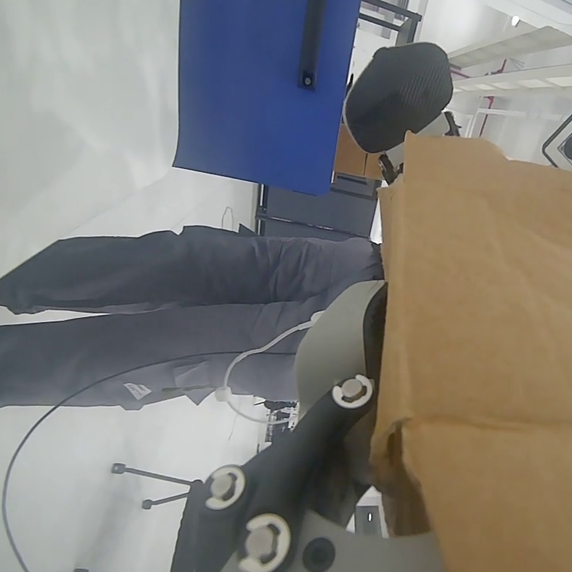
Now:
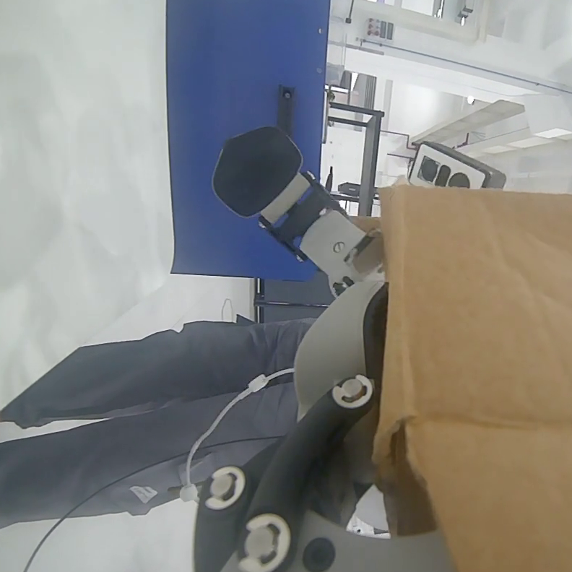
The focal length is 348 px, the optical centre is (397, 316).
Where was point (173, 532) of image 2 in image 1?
[165, 426]
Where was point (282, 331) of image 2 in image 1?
[285, 247]
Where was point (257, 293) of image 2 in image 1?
[259, 205]
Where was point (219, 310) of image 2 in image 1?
[220, 218]
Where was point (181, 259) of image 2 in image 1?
[184, 152]
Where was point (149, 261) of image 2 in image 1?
[148, 152]
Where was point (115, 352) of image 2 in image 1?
[111, 248]
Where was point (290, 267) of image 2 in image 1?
[304, 178]
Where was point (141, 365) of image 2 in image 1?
[137, 263]
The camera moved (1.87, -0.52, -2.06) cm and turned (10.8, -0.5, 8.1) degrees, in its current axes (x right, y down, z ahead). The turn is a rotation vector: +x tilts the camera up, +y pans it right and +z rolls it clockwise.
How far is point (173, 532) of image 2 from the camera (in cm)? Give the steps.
Match in image 1: (165, 426)
Lens distortion: too large to triangulate
Depth ≈ 205.7 cm
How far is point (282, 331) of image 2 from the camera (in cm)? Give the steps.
Match in image 1: (285, 247)
Lens distortion: small
Corrected for the turn = (285, 247) rotated by (-10.8, 0.5, -8.1) degrees = (286, 329)
Parallax in x = 286 − 282 = 4 px, too small to triangulate
Depth ≈ 86.8 cm
